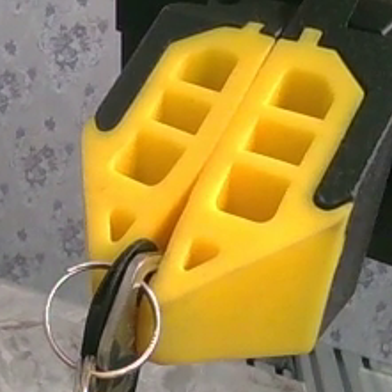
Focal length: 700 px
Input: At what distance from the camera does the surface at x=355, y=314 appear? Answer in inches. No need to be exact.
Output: About 30 in.
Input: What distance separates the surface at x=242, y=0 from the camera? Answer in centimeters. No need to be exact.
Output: About 15 cm.
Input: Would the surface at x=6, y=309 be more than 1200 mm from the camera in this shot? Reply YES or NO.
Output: NO.
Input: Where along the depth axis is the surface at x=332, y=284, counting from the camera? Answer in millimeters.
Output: About 127 mm.
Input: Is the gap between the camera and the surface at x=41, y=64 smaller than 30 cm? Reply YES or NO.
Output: NO.
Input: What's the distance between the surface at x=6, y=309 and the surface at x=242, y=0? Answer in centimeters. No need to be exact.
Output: About 53 cm.
